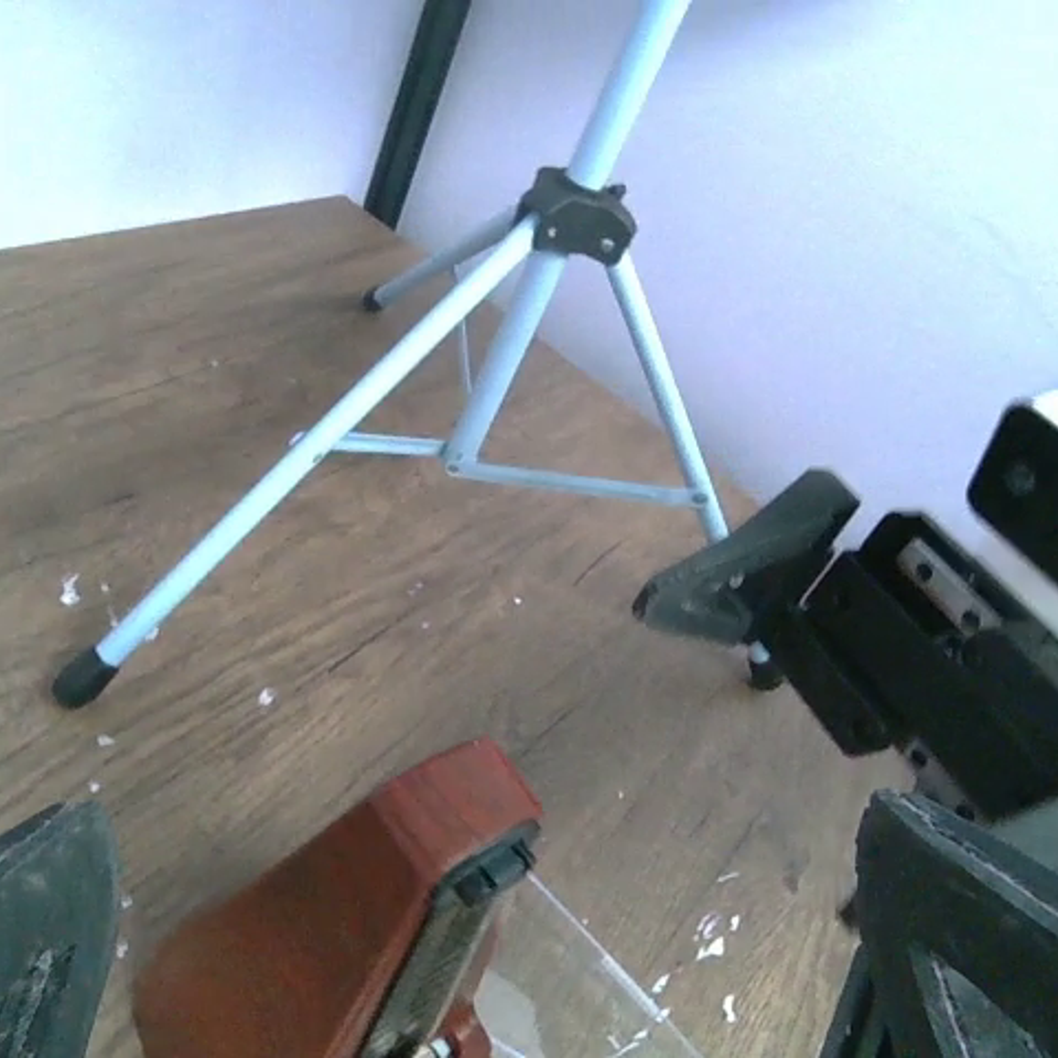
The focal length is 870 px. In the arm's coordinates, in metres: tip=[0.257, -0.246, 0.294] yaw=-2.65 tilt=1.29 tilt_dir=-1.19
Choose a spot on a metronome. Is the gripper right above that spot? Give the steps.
Metronome: pixel (344, 926)
Spot straight below the gripper: below the image
Gap right in the image: about 0.011 m
Gap up in the image: about 0.043 m
Image right, in the arm's axes = (cos(yaw), sin(yaw)) = (cos(-2.65), sin(-2.65)) = (-0.882, -0.472)
Image up, in the arm's axes = (-sin(yaw), cos(yaw)) = (0.472, -0.882)
Move = gap right * image right + gap up * image up = 0.011 * (-0.882, -0.472) + 0.043 * (0.472, -0.882) = (0.011, -0.043) m
Target = tip + move = (0.257, -0.246) + (0.011, -0.043) = (0.268, -0.289) m
Length of the move = sqrt(0.011^2 + (-0.043)^2) = 0.044 m
Lined up (within 0.02 m)? 0.044 >= 0.02, so no
